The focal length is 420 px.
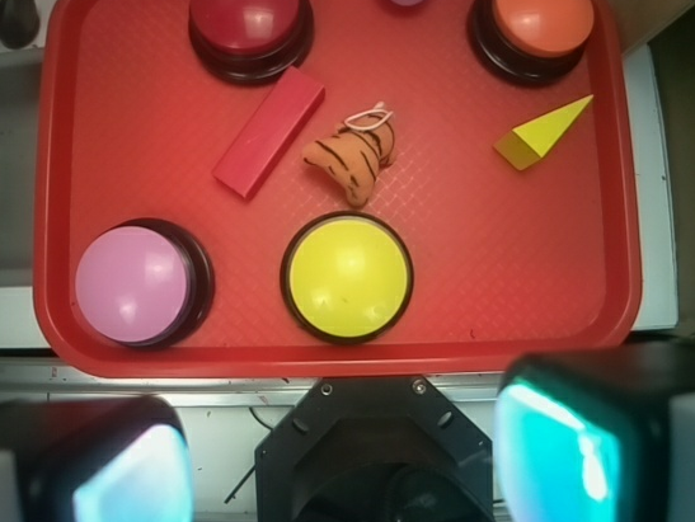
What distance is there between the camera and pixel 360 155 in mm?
258

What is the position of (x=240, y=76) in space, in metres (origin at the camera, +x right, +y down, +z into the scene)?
(-0.074, -0.128, 0.289)

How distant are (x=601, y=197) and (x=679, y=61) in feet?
0.40

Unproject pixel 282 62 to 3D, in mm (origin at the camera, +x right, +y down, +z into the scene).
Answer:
(-45, -137, 288)

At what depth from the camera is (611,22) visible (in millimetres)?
290

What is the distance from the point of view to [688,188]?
29.1 centimetres

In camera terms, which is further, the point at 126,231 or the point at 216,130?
the point at 216,130

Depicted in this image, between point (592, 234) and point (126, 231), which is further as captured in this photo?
point (592, 234)

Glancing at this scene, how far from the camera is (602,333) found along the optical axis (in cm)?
27.9

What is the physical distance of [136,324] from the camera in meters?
0.24

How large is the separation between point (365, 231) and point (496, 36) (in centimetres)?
16.3

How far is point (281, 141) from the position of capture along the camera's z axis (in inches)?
11.16

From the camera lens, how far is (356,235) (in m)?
0.26

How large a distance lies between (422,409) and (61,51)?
35.2 centimetres

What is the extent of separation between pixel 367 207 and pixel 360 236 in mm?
42

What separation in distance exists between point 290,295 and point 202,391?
0.09 meters

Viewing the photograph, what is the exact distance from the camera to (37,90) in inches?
11.48

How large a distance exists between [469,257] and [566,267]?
7.0 cm

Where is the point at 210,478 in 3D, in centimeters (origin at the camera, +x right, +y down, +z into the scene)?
(-9.3, 14.7, 27.4)

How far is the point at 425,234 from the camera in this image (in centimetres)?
29.0
